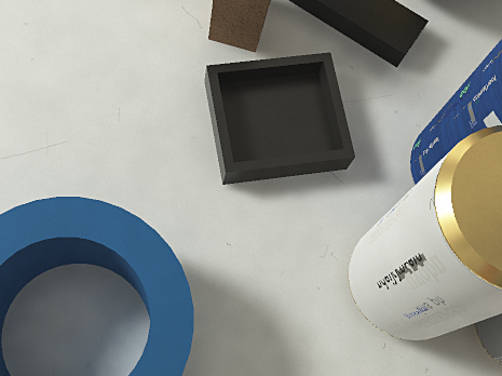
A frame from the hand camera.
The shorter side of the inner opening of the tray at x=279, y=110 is 2 in.
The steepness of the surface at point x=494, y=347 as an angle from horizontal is 90 degrees.
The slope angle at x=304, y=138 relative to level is 0 degrees.
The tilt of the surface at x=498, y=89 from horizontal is 90 degrees.
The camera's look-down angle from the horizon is 67 degrees.
